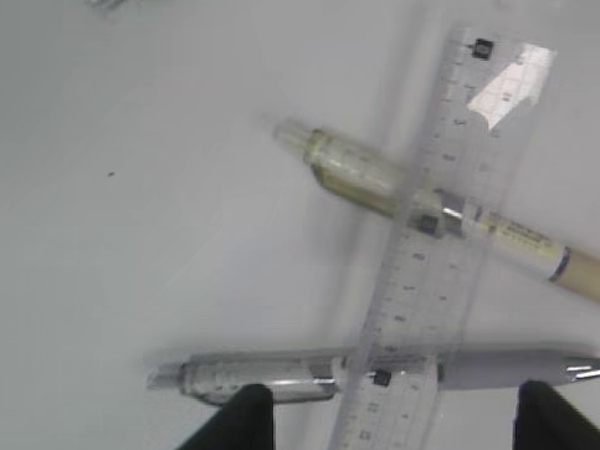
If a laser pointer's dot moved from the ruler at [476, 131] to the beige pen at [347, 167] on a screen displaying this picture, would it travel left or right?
Left
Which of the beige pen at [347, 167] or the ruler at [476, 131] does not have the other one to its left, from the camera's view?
The beige pen
